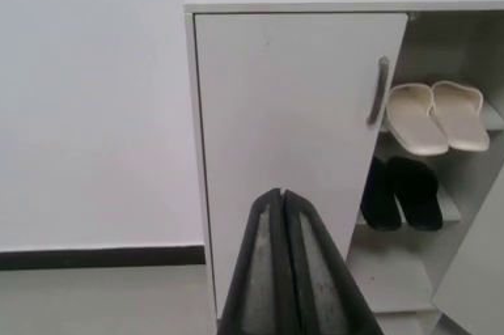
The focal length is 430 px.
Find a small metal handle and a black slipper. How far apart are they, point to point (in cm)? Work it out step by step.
Small metal handle: at (384, 59), depth ≈ 54.1 cm
Black slipper: at (415, 179), depth ≈ 92.4 cm
Offset across the image ≈ 22.1 cm
Depth offset = 92.4 − 54.1 = 38.3 cm
Straight-line distance = √(offset across the image² + depth offset²) = √(22.1² + 38.3²) = 44.2 cm
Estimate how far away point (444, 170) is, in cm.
93.9
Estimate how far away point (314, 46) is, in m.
0.526
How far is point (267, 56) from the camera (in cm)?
53.0
